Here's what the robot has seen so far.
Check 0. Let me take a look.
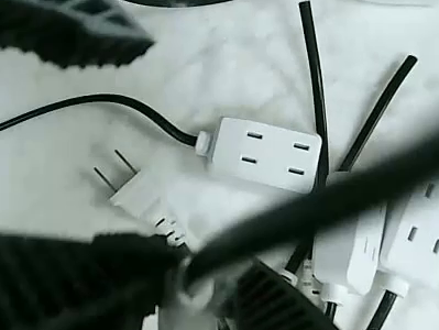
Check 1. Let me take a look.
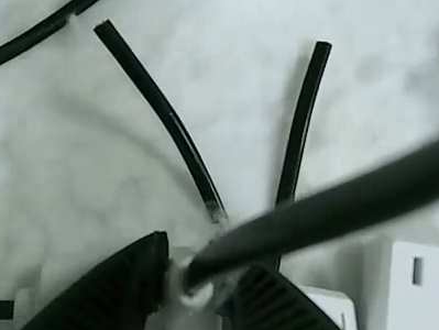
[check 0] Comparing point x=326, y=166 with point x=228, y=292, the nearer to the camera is point x=228, y=292.
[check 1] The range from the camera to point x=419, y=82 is six inches.
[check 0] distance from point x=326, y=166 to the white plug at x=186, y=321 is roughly six inches
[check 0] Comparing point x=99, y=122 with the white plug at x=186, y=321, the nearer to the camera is the white plug at x=186, y=321.
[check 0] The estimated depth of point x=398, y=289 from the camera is nine inches.
